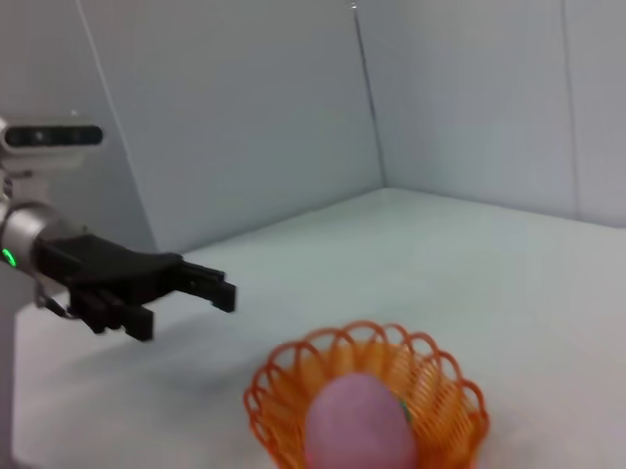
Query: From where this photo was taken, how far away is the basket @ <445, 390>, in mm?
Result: 371 millimetres
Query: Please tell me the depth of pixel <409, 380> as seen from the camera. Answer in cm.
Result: 39.0 centimetres
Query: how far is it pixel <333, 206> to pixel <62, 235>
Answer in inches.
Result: 22.1 inches
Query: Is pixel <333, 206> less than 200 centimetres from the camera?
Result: Yes
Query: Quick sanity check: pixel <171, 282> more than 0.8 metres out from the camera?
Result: No
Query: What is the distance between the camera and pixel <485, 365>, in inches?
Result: 16.8 inches
